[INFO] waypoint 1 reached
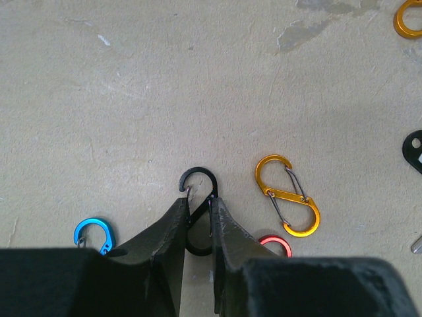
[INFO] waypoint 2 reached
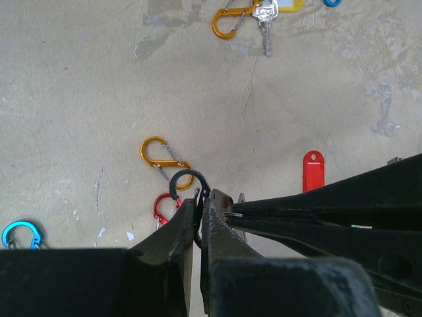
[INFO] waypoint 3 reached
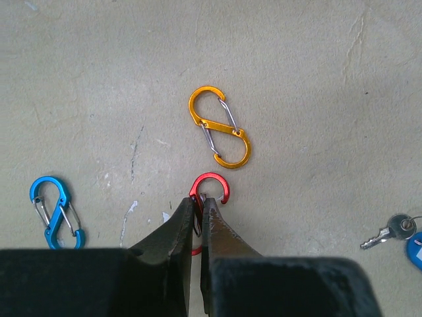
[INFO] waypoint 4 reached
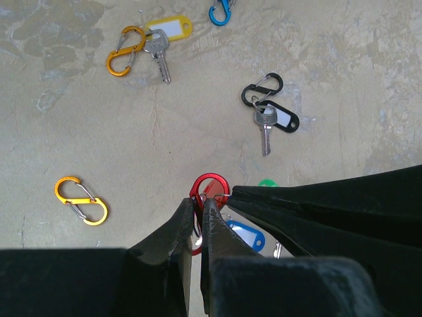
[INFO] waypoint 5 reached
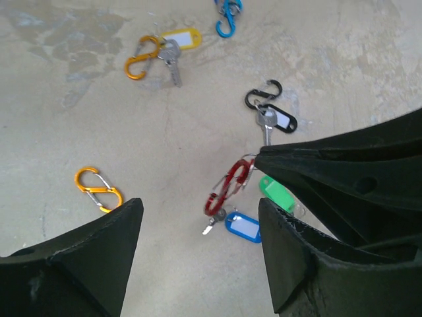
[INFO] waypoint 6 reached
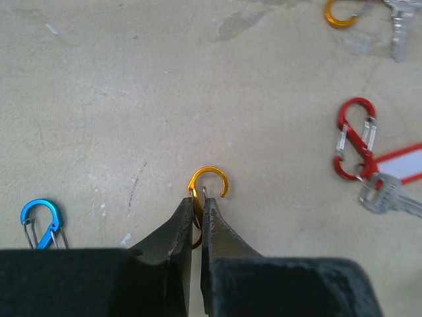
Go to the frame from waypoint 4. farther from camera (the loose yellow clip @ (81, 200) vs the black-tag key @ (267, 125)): black-tag key
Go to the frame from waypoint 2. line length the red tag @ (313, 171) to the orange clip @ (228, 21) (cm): 16
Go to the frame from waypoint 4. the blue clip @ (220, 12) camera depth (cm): 27
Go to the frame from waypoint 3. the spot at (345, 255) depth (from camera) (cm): 15
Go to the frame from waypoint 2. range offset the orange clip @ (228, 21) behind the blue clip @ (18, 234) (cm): 4
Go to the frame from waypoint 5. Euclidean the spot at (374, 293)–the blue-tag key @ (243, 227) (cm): 22
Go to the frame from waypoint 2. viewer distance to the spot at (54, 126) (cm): 19
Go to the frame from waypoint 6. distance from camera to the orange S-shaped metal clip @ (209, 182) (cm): 16
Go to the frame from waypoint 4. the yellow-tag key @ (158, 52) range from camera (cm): 25
